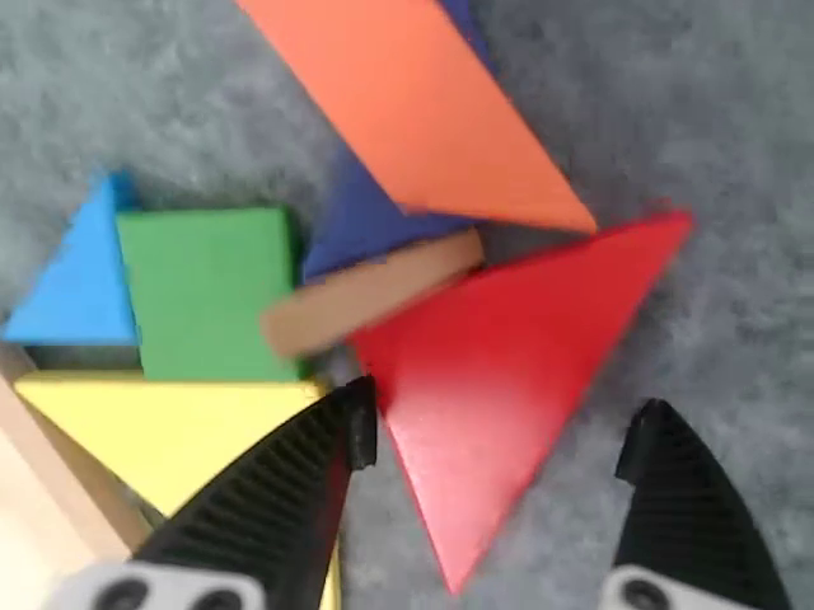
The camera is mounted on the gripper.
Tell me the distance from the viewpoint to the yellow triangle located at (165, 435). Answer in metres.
0.13m
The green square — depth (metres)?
0.12m
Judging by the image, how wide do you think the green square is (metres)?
0.04m
